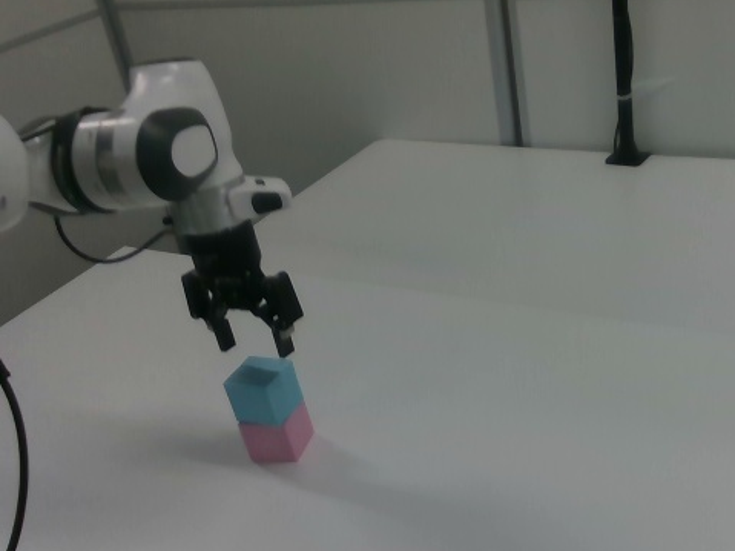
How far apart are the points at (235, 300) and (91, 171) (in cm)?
22.8
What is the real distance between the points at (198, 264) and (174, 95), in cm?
19.5
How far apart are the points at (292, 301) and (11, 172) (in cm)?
39.8
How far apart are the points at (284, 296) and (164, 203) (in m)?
0.183
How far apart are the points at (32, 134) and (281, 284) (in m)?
0.289
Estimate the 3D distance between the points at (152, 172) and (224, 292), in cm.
22.0
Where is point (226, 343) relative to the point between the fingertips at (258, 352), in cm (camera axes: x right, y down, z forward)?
-4.3, -1.1, 1.3
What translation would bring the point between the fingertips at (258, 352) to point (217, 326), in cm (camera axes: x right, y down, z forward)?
-5.0, -3.2, 0.0
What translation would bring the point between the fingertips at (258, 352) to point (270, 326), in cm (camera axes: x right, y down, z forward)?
2.7, -3.0, -5.2
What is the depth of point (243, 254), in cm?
104.0
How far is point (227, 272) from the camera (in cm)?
103.8
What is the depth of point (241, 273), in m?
1.054
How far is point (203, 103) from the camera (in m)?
0.963
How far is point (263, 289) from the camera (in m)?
1.075
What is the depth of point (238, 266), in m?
1.040
